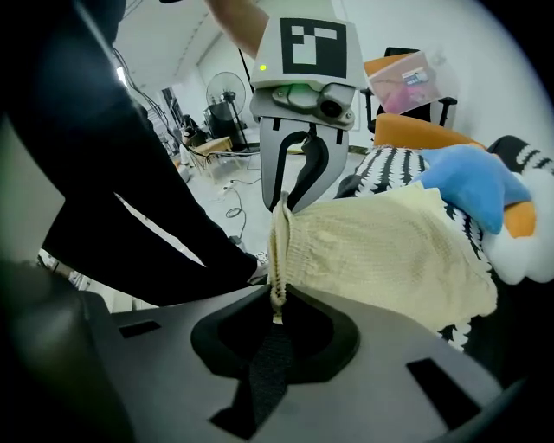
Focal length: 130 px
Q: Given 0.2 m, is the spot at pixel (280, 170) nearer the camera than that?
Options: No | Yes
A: Yes
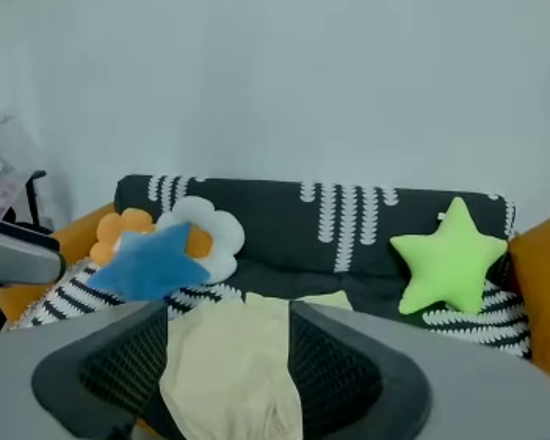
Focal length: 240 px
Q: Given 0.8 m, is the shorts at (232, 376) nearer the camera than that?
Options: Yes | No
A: Yes
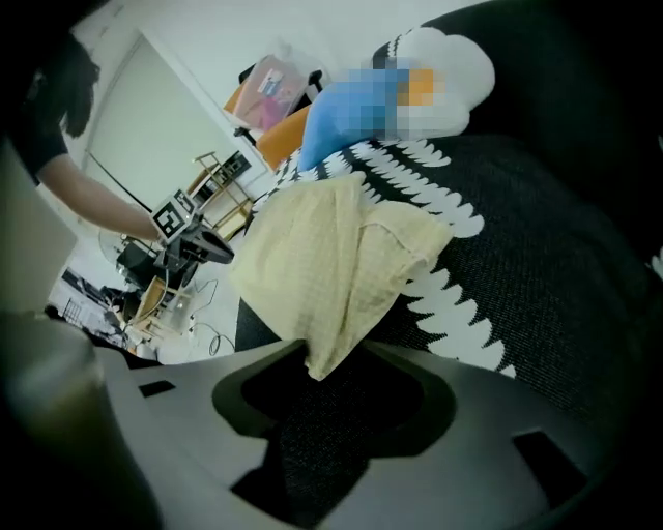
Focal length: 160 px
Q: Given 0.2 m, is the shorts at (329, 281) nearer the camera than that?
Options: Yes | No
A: Yes
